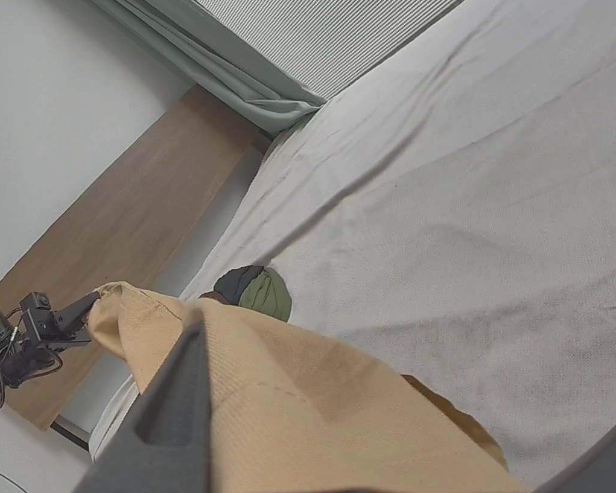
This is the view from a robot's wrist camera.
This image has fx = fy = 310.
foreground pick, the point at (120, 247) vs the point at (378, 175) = point at (378, 175)
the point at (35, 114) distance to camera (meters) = 0.80
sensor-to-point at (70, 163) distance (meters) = 0.89
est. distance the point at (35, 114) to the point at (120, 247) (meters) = 0.64
